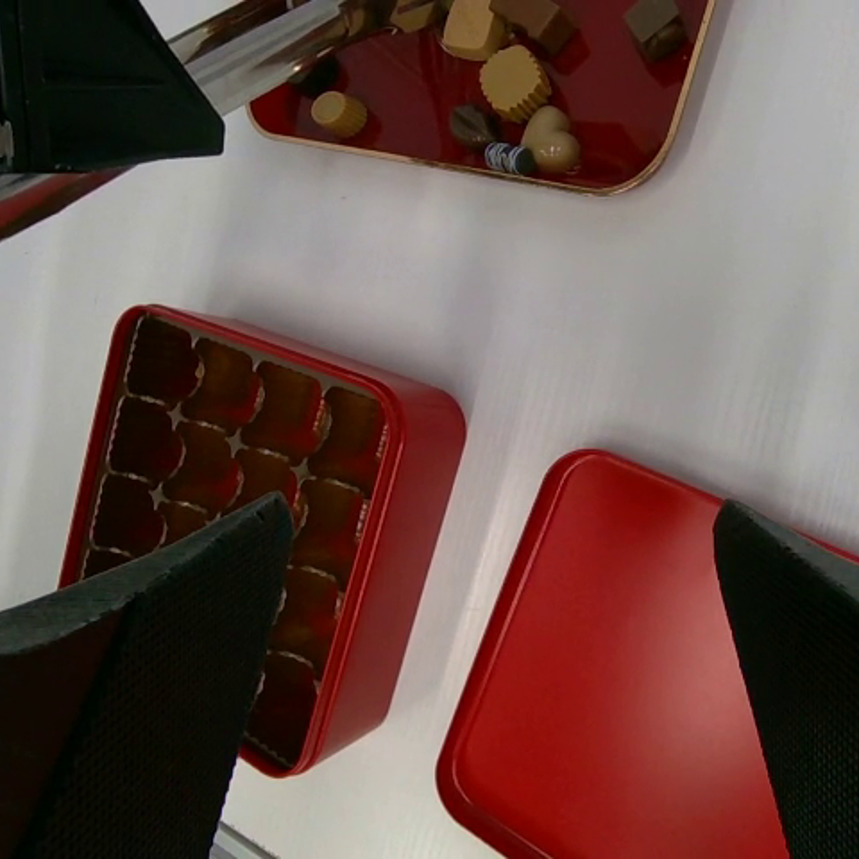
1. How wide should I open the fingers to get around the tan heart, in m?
Around 0.019 metres.
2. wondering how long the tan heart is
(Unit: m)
Around 0.029 metres.
